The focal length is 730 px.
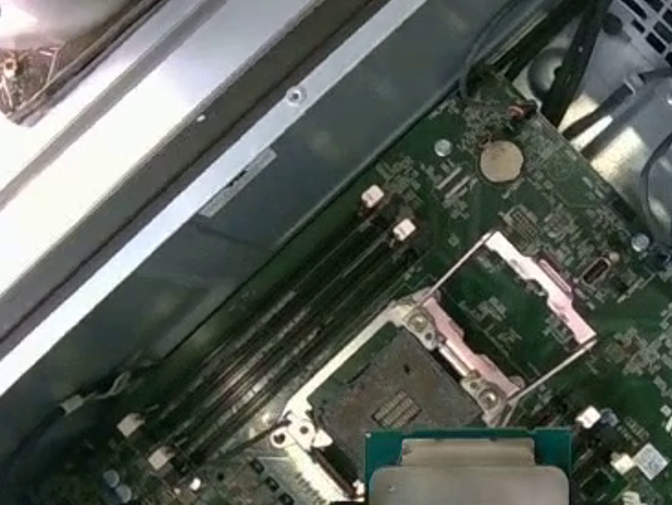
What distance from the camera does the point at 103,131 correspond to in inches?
15.26

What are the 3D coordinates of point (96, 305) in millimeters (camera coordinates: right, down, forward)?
(-62, 14, 200)

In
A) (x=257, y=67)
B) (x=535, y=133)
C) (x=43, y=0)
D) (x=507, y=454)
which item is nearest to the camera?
(x=507, y=454)

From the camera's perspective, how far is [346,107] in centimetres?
25.4

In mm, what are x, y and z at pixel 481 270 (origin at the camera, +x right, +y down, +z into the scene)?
(67, 8, 330)

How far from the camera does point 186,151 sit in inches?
7.70

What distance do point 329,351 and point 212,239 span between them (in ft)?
0.33

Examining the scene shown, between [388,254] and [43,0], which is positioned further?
[43,0]

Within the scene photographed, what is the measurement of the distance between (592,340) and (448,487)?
0.19m

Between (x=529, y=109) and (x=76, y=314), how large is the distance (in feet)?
0.69

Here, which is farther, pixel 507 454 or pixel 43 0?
pixel 43 0

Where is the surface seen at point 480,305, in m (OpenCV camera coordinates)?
(0.066, 0.024, 0.329)

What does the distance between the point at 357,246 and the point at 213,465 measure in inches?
4.69

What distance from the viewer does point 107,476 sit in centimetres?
34.0

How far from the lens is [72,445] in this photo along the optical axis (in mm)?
347

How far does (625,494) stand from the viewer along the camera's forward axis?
31.3cm

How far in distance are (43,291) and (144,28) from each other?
0.23 metres

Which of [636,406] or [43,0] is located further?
[43,0]

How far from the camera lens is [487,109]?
330 mm

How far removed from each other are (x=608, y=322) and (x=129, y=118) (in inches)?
10.14

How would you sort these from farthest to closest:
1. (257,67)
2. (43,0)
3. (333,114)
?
(43,0)
(333,114)
(257,67)

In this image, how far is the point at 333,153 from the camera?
11.38 inches

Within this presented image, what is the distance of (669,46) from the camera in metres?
0.32
